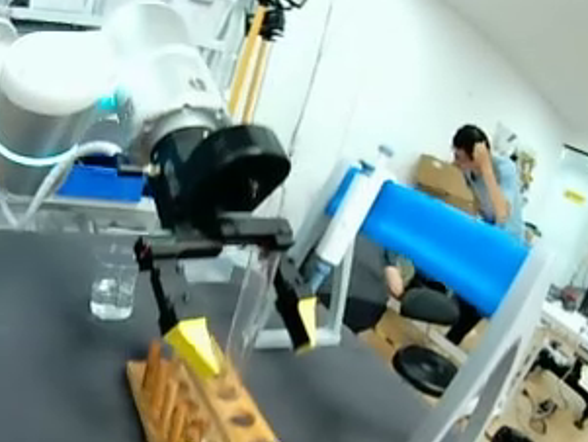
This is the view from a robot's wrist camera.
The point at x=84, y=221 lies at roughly 204 cm from the camera.
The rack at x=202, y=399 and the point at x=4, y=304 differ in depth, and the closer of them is the rack at x=202, y=399.
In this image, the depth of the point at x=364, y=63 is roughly 297 cm.
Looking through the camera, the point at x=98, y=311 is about 49 cm away.
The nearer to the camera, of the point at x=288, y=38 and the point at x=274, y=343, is the point at x=274, y=343.
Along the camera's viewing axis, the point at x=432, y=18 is 318 cm out.
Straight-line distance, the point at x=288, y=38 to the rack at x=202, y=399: 268 cm.
